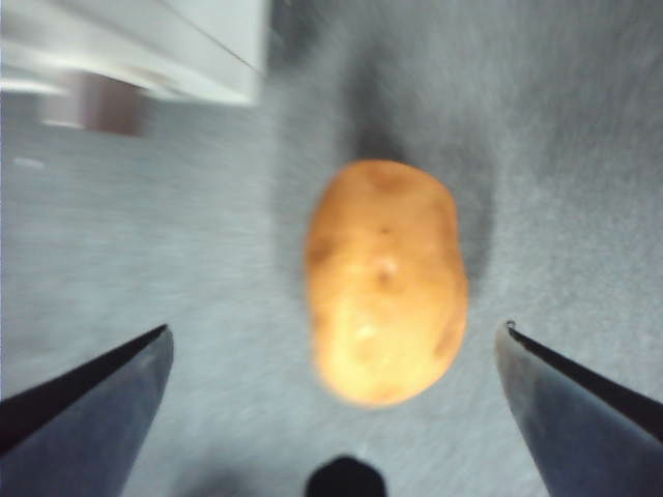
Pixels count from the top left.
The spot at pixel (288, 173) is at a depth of 220 mm.
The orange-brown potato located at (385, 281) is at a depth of 153 mm.
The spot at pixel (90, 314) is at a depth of 244 mm.
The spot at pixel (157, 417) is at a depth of 244 mm.
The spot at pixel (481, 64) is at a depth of 202 mm.
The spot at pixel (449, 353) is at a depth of 171 mm.
